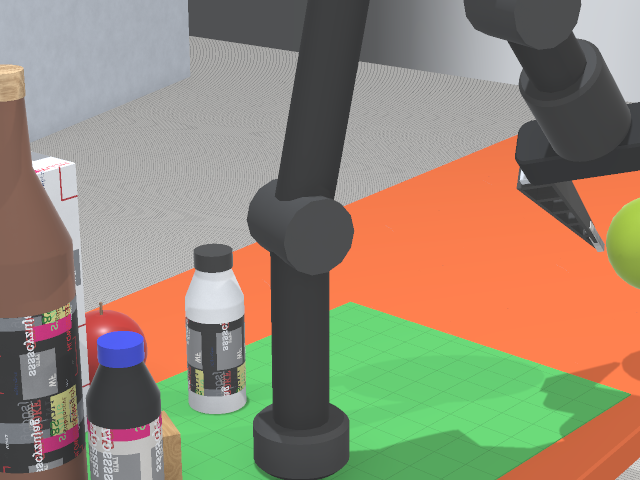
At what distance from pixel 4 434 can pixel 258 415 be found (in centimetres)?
18.9

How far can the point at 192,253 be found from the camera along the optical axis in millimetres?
3879

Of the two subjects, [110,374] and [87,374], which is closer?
[110,374]

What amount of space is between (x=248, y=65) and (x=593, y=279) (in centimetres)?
506.6

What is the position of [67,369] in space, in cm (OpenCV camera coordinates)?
(-16.5, 8.5, 89.4)

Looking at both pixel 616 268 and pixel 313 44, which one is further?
pixel 616 268

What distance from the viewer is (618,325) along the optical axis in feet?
4.06

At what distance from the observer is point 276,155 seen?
4.85 meters

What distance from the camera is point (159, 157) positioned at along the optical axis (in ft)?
15.85

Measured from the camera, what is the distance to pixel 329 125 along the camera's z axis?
901mm

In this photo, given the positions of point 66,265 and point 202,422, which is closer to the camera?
point 66,265

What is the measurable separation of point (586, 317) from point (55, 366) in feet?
1.83

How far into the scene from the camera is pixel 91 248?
3921 millimetres

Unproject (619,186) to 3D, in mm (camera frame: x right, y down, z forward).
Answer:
(360, -64, 1644)

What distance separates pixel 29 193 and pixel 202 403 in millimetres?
276

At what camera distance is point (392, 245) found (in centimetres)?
144.4

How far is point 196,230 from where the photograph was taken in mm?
4071
